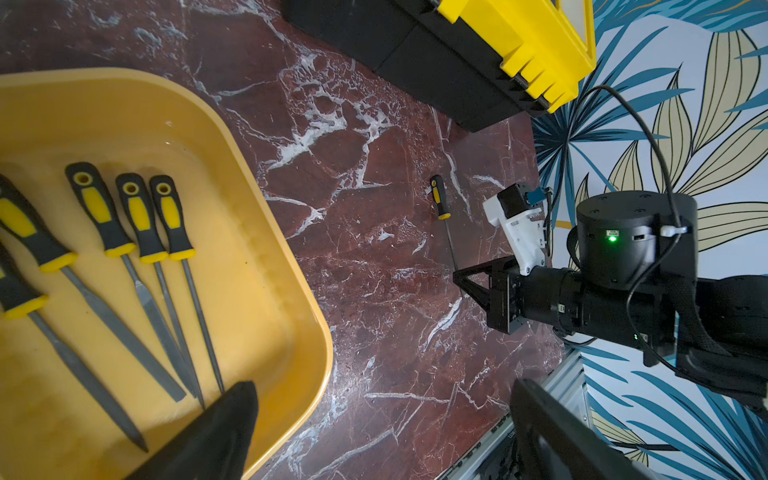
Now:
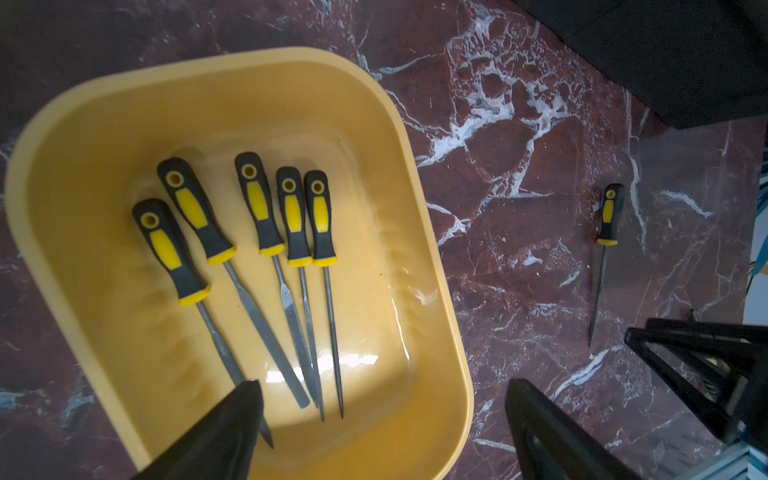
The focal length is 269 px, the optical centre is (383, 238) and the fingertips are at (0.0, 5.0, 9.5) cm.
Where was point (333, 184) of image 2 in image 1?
[182, 186]
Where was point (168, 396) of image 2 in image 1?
out of view
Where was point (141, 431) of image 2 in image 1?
out of view
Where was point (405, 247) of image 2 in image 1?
[257, 234]
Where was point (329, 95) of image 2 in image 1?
[158, 108]
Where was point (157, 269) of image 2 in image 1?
out of view
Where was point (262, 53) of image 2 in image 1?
[72, 71]
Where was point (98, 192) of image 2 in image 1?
out of view
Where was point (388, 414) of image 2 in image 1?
[272, 386]
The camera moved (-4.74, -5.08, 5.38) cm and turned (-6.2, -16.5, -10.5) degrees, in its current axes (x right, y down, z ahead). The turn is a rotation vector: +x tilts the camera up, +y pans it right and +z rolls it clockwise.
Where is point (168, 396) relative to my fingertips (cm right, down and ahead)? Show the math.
Match in image 1: out of view, so can't triangulate
Depth ≈ 14.5 cm
Right of the camera ≈ -11.6 cm
Down from the camera ≈ 8.0 cm
From the fingertips = (right, down, depth) − fingertips = (-11.6, 8.0, 14.5) − (0.0, 5.0, 9.5) = (-11.6, 3.0, 5.0) cm
Would closing now pinch that exact spot? no
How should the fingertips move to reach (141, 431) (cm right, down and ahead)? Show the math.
Match in image 1: out of view, so can't triangulate
Depth ≈ 12.0 cm
Right of the camera ≈ -10.8 cm
Down from the camera ≈ 8.1 cm
From the fingertips = (right, down, depth) − fingertips = (-10.8, 8.1, 12.0) − (0.0, 5.0, 9.5) = (-10.8, 3.1, 2.5) cm
Would closing now pinch that exact spot? no
